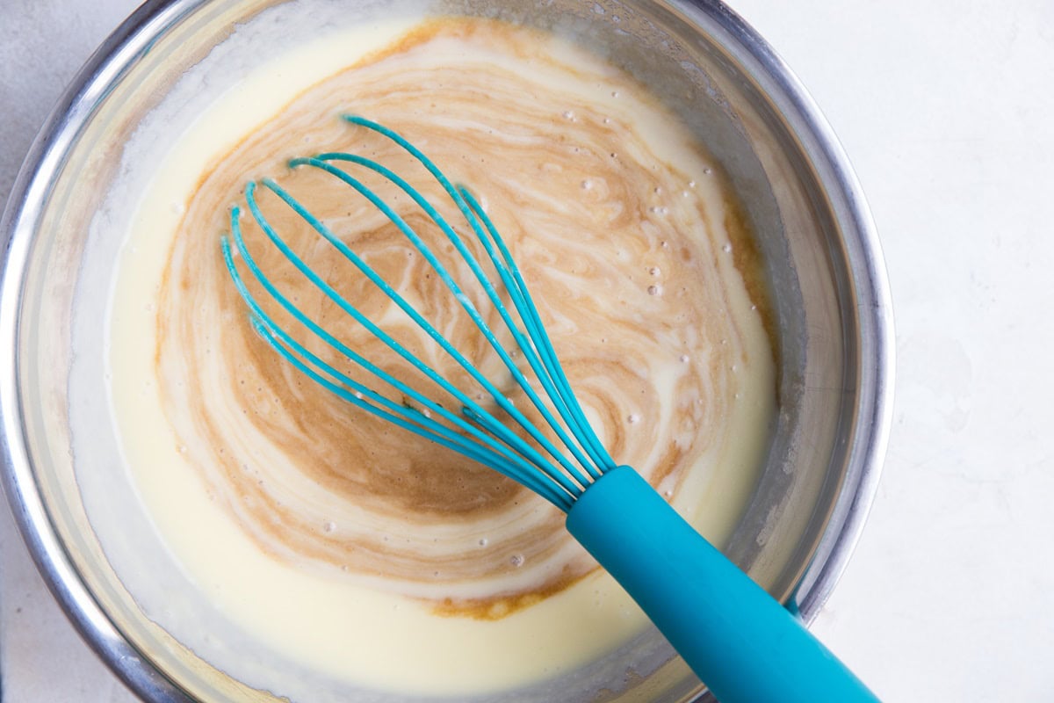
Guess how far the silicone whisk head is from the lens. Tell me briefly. Estimated at 35.1 centimeters.
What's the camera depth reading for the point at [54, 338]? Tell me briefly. Estimated at 33.5 centimeters.
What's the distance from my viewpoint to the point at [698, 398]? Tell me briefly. Roughly 36.0 centimeters.
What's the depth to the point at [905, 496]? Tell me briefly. Estimated at 36.0 centimeters.
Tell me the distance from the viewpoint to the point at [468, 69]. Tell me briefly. Approximately 35.8 centimeters.
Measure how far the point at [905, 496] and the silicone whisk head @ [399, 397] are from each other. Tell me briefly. They're about 15.7 centimeters apart.
